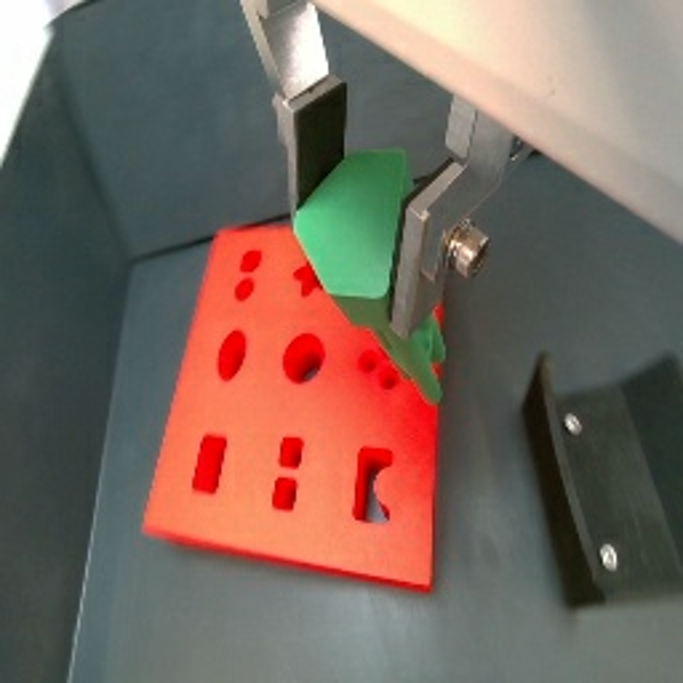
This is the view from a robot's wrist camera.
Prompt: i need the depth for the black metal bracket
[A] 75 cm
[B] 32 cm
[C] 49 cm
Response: B

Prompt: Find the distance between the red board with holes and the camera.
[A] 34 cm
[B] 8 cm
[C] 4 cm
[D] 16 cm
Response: A

